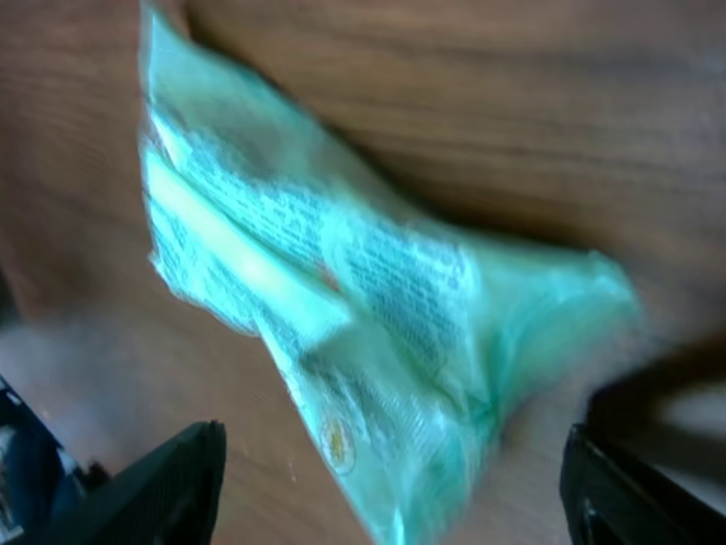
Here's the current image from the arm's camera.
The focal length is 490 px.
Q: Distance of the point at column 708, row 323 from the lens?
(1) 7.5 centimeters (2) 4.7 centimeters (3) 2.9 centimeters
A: (1)
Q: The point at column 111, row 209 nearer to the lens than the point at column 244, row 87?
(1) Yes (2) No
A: (2)
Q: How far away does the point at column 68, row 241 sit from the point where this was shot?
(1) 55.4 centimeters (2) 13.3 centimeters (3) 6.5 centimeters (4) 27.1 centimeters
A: (4)
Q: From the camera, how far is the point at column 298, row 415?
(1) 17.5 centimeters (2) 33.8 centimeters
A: (1)
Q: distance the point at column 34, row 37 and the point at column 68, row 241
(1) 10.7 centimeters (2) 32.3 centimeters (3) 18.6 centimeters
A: (1)
